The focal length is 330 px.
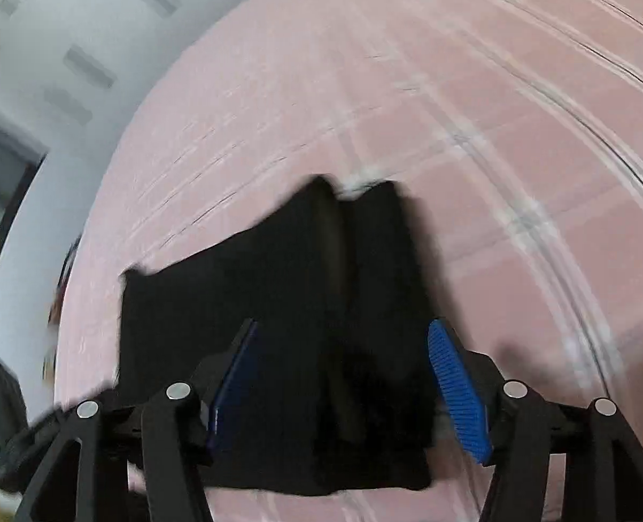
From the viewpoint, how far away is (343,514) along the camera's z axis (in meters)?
0.154

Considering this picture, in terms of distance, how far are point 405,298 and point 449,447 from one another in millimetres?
86

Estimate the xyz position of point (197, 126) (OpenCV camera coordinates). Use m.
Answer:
(-0.228, -0.238, 0.535)

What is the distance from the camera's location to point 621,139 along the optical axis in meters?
0.130

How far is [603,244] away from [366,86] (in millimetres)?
253

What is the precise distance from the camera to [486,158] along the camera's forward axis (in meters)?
0.187

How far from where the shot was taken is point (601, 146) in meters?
0.138

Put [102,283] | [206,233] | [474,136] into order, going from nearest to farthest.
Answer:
[474,136]
[206,233]
[102,283]

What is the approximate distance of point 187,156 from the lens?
495mm

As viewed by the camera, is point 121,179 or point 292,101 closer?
point 292,101

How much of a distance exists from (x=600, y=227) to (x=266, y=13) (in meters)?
0.886

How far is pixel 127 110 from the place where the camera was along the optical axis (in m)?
2.063

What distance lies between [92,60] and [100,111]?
46.5 centimetres

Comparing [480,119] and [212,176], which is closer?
[480,119]

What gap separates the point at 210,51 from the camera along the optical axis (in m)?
0.850

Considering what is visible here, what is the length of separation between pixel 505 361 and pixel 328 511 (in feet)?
0.446

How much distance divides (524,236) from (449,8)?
29.0cm

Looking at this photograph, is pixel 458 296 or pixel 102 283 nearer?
pixel 458 296

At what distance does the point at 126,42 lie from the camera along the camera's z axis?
160.1 centimetres

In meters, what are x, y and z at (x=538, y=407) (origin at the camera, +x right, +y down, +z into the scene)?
(0.054, 0.039, 0.066)

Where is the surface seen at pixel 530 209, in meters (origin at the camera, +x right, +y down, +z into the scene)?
(0.117, -0.028, 0.158)

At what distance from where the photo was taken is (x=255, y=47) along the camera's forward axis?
0.561 meters

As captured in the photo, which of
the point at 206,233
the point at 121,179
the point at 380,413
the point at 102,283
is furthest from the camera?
the point at 121,179
